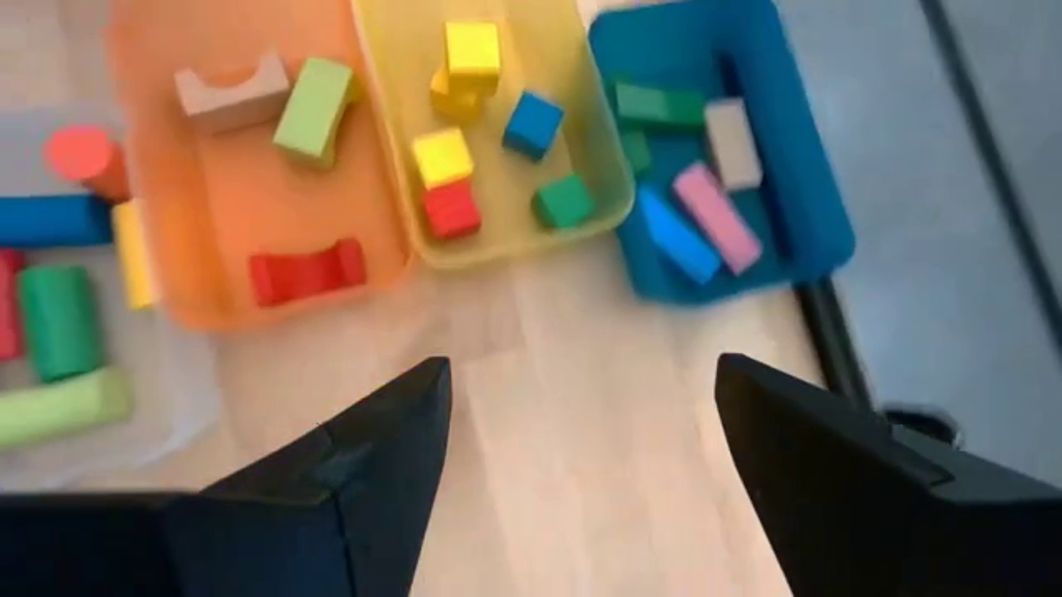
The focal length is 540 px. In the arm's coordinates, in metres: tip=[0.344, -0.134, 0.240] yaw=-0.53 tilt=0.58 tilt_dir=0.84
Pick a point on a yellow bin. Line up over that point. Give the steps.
Yellow bin: at (482, 125)
Going straight down, the gripper lands at: (496, 407)
Error right in the image ≈ -0.013 m
Error up in the image ≈ 0.188 m
Image right, in the arm's axes = (cos(yaw), sin(yaw)) = (cos(-0.53), sin(-0.53)) = (0.863, -0.506)
Image up, in the arm's axes = (-sin(yaw), cos(yaw)) = (0.506, 0.863)
Move = error right · image right + error up · image up = -0.013 · (0.863, -0.506) + 0.188 · (0.506, 0.863) = (0.084, 0.169) m
Target = tip + move = (0.344, -0.134) + (0.084, 0.169) = (0.428, 0.035) m
Distance to move = √(0.084² + 0.169²) = 0.189 m
Lined up before moving (within 0.02 m)? 0.189 ≥ 0.02, so no
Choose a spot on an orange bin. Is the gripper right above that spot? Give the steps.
Orange bin: at (249, 183)
Going straight down, the gripper lands at: (496, 407)
Error right in the image ≈ -0.160 m
Error up in the image ≈ 0.138 m
Image right, in the arm's axes = (cos(yaw), sin(yaw)) = (cos(-0.53), sin(-0.53)) = (0.863, -0.506)
Image up, in the arm's axes = (-sin(yaw), cos(yaw)) = (0.506, 0.863)
Move = error right · image right + error up · image up = -0.160 · (0.863, -0.506) + 0.138 · (0.506, 0.863) = (-0.068, 0.200) m
Target = tip + move = (0.344, -0.134) + (-0.068, 0.200) = (0.276, 0.066) m
Distance to move = √((-0.068)² + 0.200²) = 0.211 m
Lined up (within 0.02 m)? 0.211 ≥ 0.02, so no
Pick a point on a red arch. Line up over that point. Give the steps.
Red arch: at (307, 271)
Going straight down, the gripper lands at: (496, 407)
Error right in the image ≈ -0.118 m
Error up in the image ≈ 0.080 m
Image right, in the arm's axes = (cos(yaw), sin(yaw)) = (cos(-0.53), sin(-0.53)) = (0.863, -0.506)
Image up, in the arm's axes = (-sin(yaw), cos(yaw)) = (0.506, 0.863)
Move = error right · image right + error up · image up = -0.118 · (0.863, -0.506) + 0.080 · (0.506, 0.863) = (-0.061, 0.129) m
Target = tip + move = (0.344, -0.134) + (-0.061, 0.129) = (0.283, -0.005) m
Distance to move = √((-0.061)² + 0.129²) = 0.143 m
Lined up before moving (within 0.02 m)? 0.143 ≥ 0.02, so no
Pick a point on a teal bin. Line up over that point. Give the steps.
Teal bin: at (794, 163)
Going straight down, the gripper lands at: (496, 407)
Error right in the image ≈ 0.189 m
Error up in the image ≈ 0.156 m
Image right, in the arm's axes = (cos(yaw), sin(yaw)) = (cos(-0.53), sin(-0.53)) = (0.863, -0.506)
Image up, in the arm's axes = (-sin(yaw), cos(yaw)) = (0.506, 0.863)
Move = error right · image right + error up · image up = 0.189 · (0.863, -0.506) + 0.156 · (0.506, 0.863) = (0.242, 0.039) m
Target = tip + move = (0.344, -0.134) + (0.242, 0.039) = (0.586, -0.095) m
Distance to move = √(0.242² + 0.039²) = 0.245 m
Lined up before moving (within 0.02 m)? 0.245 ≥ 0.02, so no
